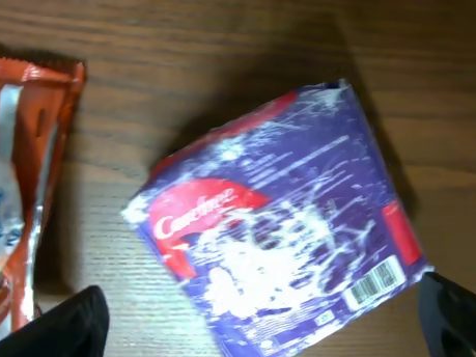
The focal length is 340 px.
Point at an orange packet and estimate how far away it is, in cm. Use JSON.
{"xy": [29, 92], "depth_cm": 17.3}
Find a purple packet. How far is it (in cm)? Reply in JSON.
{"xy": [267, 213], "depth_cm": 15.5}
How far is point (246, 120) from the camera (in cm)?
15.4
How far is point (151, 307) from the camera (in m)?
0.228
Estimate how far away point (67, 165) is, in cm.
20.0
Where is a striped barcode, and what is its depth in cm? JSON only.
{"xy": [386, 276], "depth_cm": 16.8}
